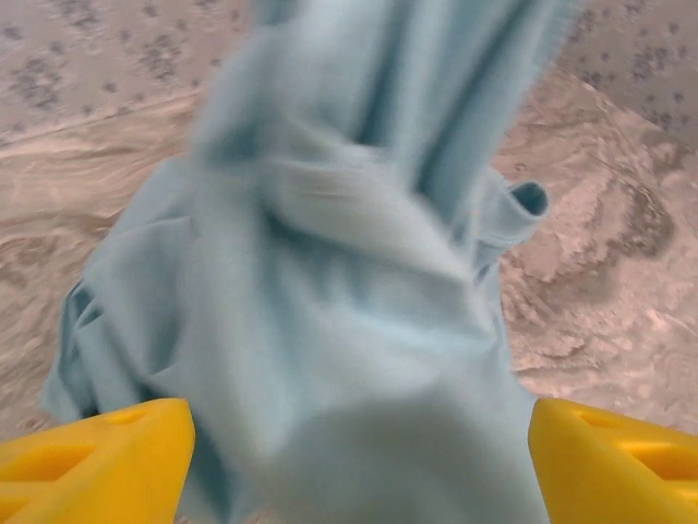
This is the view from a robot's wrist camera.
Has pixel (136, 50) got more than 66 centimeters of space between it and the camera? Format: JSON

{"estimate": false}

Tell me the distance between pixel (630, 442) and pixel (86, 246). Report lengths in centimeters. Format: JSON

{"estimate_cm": 36.7}

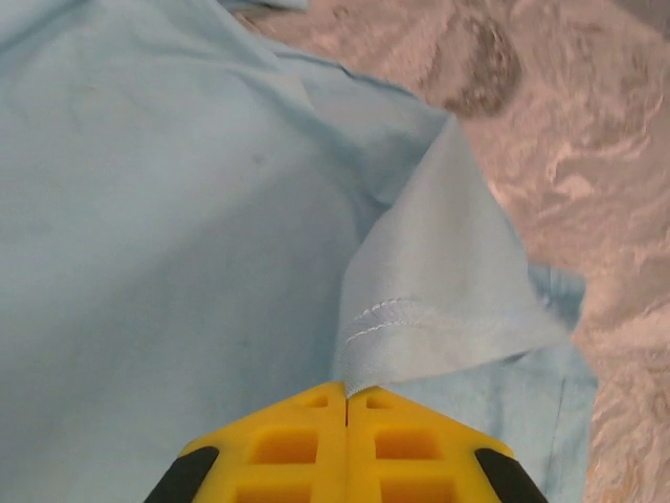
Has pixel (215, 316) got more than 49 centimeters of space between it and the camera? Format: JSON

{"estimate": false}

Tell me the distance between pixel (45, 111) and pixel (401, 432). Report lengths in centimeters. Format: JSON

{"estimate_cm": 30.0}

